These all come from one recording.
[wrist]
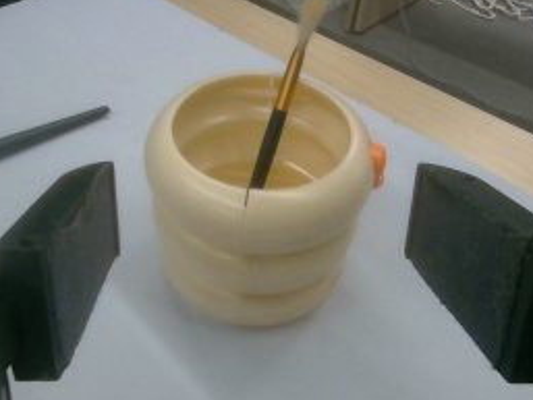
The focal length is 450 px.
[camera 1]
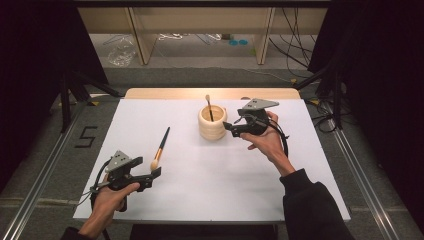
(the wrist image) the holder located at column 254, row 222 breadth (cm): 9.2
